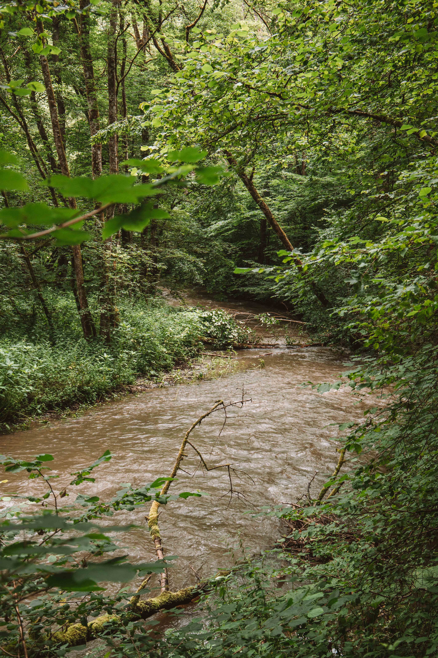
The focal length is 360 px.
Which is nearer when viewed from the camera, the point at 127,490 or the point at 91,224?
the point at 127,490

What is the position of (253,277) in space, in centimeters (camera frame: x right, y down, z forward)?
(193, -289, 2055)

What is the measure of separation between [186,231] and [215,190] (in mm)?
11754

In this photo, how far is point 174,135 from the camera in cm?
417

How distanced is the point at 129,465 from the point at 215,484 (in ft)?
4.57

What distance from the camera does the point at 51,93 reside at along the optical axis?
27.3 feet

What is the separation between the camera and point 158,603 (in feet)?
9.39

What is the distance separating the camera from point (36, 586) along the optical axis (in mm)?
1395

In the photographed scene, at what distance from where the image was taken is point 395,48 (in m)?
4.18

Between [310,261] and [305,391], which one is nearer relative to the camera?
[310,261]

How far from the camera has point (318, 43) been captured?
4211 millimetres

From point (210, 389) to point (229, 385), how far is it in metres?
0.56

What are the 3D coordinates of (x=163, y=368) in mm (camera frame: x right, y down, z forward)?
(-1694, 1198, 11141)

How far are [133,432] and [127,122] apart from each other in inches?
250

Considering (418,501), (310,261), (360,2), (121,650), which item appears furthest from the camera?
(360,2)

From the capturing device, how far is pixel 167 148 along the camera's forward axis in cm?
413

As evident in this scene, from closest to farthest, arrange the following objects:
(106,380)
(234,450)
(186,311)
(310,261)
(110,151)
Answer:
1. (310,261)
2. (234,450)
3. (106,380)
4. (110,151)
5. (186,311)

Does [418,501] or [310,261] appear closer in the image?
[418,501]

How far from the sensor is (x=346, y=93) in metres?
3.80

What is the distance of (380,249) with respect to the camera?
8.02 feet

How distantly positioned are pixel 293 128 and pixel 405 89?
4.42 ft

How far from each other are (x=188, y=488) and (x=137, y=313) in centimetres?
827

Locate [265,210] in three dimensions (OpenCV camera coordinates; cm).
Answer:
(123, -315, 964)
